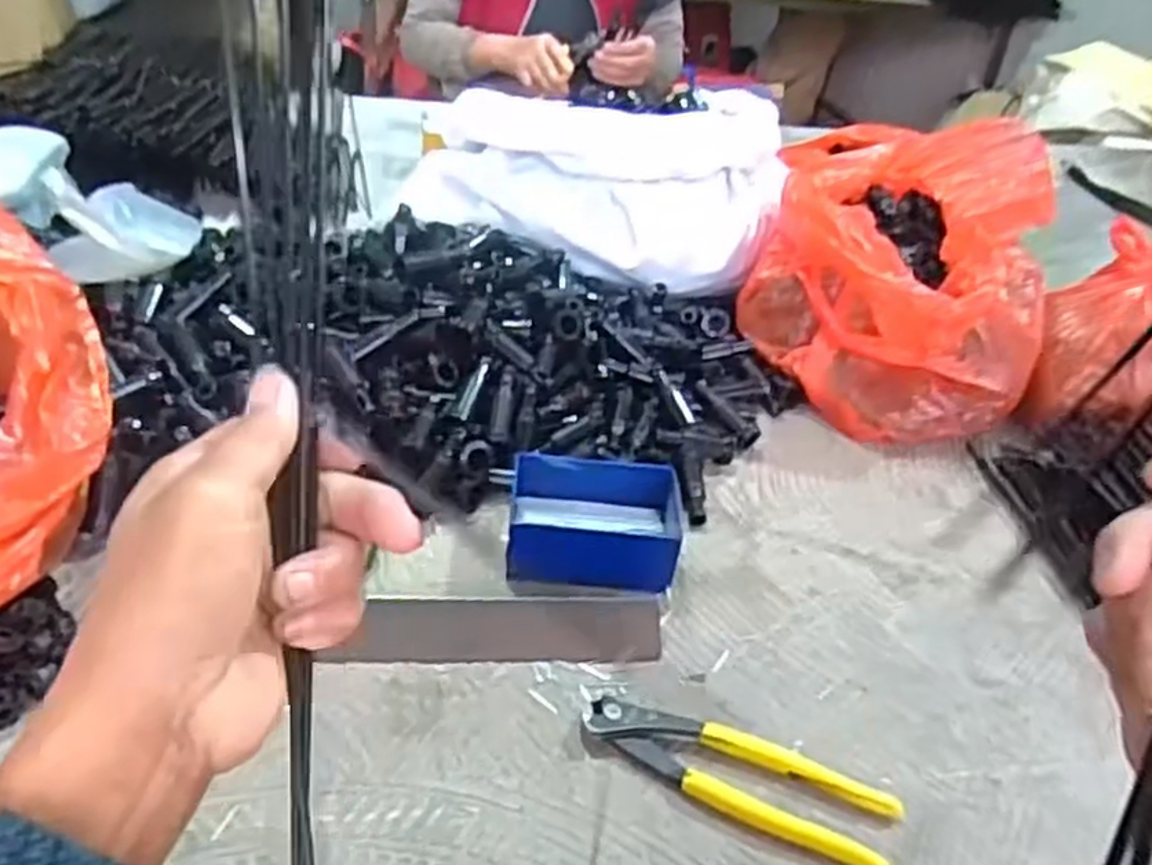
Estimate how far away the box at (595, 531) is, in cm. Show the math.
Edges: (509, 522), (684, 522)
Real size: about 11.5 cm
Size in the image = 684 - 509 = 175 px
Focal length: about 950 px
Depth = focal length * real size / size in the image = 950 * 11.5 / 175 = 62.4 cm
